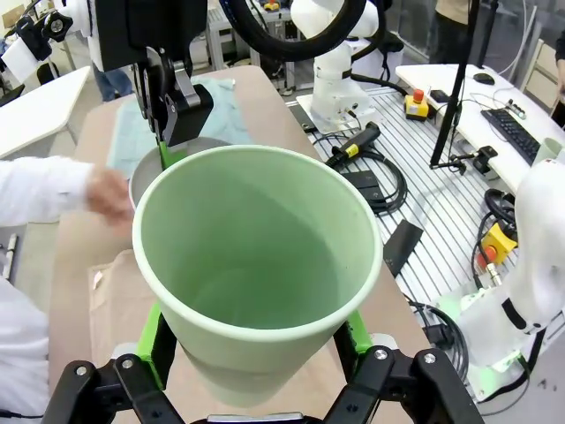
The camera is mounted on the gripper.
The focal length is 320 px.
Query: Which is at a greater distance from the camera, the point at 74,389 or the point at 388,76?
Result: The point at 388,76
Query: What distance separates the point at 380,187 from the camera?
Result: 80.4 cm
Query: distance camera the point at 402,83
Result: 111.7 cm
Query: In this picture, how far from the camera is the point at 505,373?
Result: 46.3 cm
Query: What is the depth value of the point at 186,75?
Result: 19.7 cm
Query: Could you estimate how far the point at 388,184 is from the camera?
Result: 81.5 cm
